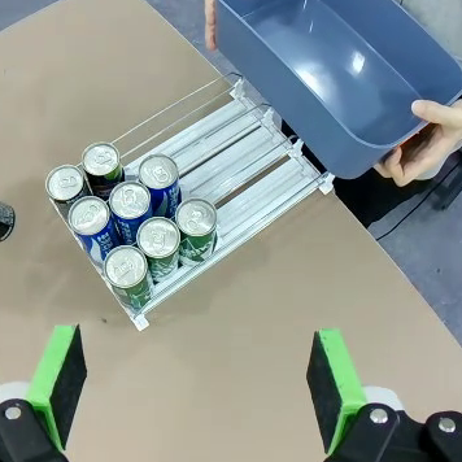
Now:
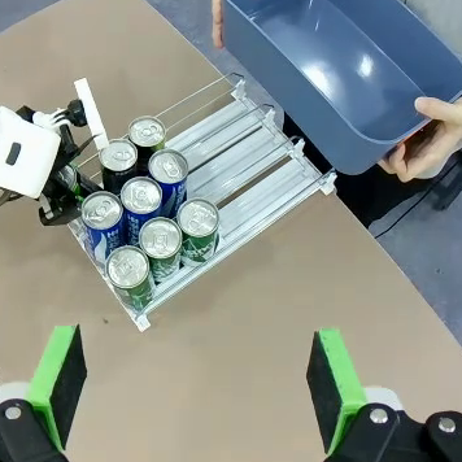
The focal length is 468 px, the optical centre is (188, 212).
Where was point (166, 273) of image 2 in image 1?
[165, 272]
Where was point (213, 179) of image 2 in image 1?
[211, 179]
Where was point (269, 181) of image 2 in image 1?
[268, 180]
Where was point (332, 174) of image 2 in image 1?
[331, 174]
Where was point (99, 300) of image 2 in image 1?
[98, 299]
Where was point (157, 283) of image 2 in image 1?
[156, 282]
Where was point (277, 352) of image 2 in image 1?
[276, 351]
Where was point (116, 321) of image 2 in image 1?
[114, 320]
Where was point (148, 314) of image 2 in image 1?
[146, 314]
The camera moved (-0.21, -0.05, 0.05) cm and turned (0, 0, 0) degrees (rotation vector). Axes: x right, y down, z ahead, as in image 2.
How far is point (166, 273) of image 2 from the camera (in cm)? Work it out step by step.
Match in image 1: (165, 272)
Lens distortion: small
Without the rotation = (165, 272) rotated by (0, 0, 0) degrees = (165, 272)
Shift in x = 165 − 166 = -1 px, too small to triangulate
Estimated depth ≈ 63.0 cm
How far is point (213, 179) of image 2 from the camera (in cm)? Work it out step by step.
Match in image 1: (211, 179)
Lens distortion: small
Without the rotation = (211, 179) rotated by (0, 0, 0) degrees = (211, 179)
Shift in x = 211 − 213 = -2 px, too small to triangulate
Estimated depth ≈ 73.6 cm
